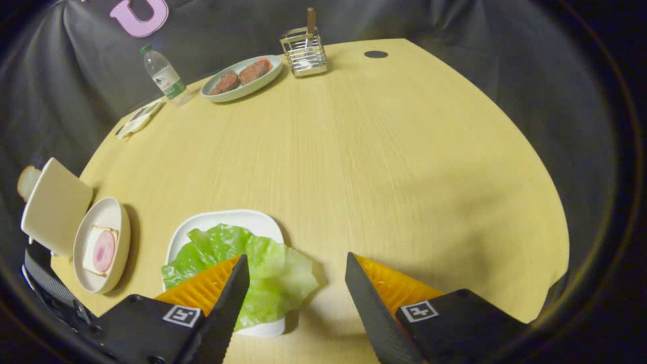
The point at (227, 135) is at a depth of 13 inches.
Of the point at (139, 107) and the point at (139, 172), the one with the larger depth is the point at (139, 107).
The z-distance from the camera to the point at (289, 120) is 13 inches.
